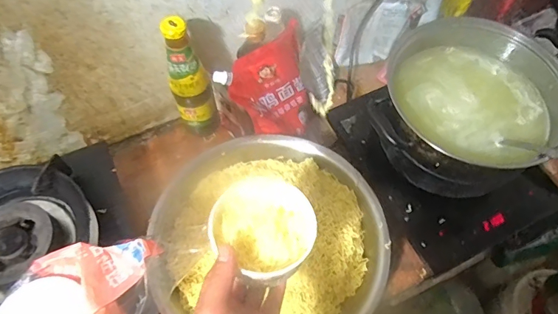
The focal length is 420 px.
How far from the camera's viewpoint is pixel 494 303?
1235mm

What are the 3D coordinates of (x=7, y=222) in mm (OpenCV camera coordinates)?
(-406, 98, 631)

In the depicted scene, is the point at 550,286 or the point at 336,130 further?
the point at 550,286

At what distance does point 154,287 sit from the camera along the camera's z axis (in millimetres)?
426

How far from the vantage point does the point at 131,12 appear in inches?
24.75

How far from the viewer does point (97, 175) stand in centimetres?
68.8

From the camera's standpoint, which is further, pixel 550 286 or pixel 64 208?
pixel 550 286

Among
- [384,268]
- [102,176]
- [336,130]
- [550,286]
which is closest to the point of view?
[384,268]

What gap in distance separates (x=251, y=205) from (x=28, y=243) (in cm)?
40.3

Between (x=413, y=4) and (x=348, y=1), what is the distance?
0.404 ft

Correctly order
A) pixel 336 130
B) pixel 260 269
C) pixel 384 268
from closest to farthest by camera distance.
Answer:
pixel 260 269 < pixel 384 268 < pixel 336 130

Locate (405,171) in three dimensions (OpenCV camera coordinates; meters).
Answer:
(0.204, 0.023, 0.681)

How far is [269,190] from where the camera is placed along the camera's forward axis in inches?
17.11

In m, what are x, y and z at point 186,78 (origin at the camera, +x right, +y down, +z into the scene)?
(-0.151, -0.128, 0.686)

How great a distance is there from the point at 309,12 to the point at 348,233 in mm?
416

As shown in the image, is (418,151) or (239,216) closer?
(239,216)

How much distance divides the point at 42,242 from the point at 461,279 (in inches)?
43.29

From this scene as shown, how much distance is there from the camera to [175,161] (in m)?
0.828

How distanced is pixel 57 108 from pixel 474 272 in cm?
115.1

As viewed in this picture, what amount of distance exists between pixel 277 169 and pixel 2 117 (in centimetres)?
45.2

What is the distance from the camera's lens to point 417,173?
0.672 meters

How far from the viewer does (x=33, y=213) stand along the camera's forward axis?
0.635m

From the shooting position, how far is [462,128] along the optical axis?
641mm
